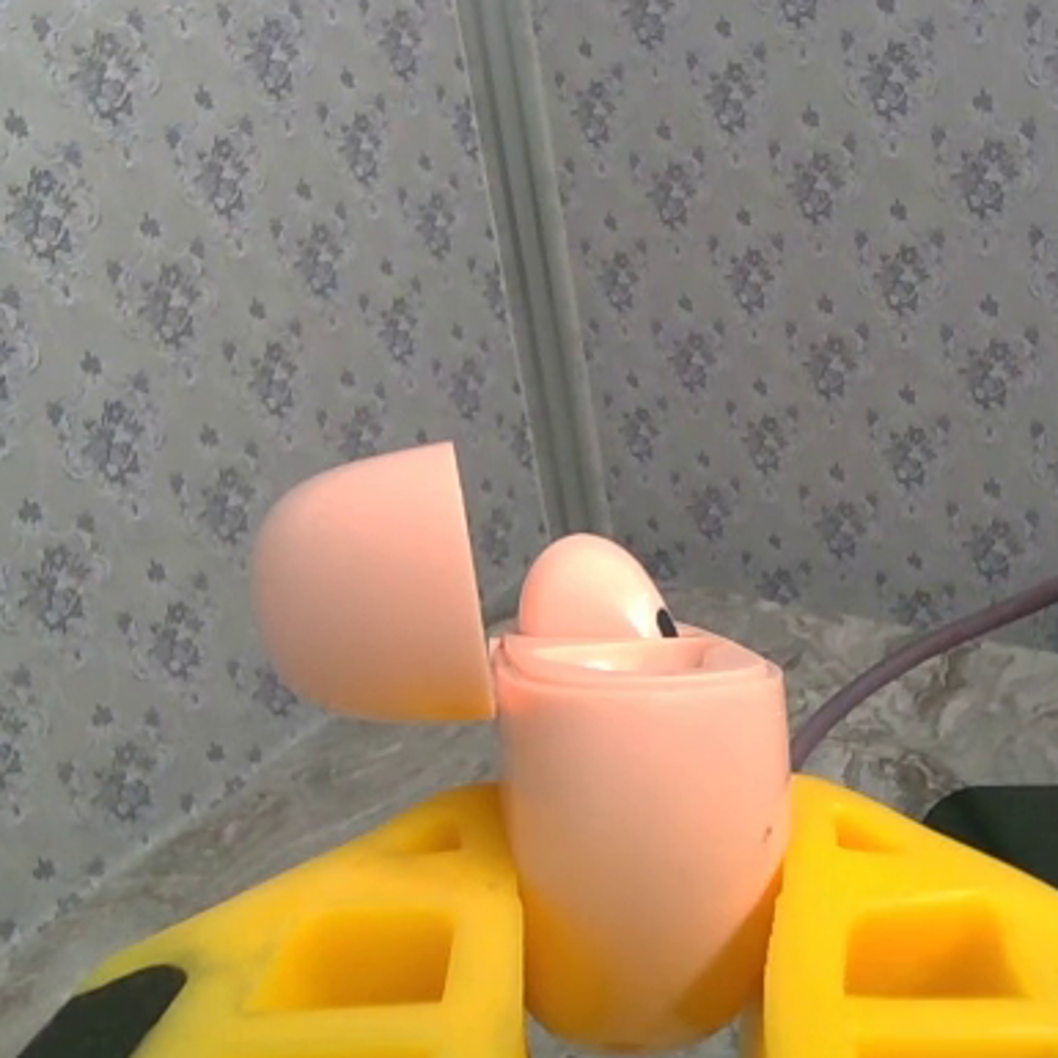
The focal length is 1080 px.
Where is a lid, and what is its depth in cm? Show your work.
Location: (369, 608)
Edges: (345, 466), (386, 718)
Apparent size = sqrt((386 - 345)**2 + (718 - 466)**2) = 255 px
Actual size ~ 2.0 cm
Distance = focal length * actual size / apparent size = 1080 * 2.0 / 255 = 8.5 cm
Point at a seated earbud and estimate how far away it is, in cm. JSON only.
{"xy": [589, 589], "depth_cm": 9.3}
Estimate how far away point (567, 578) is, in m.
0.094
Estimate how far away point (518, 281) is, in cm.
89.4
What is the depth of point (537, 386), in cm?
92.6
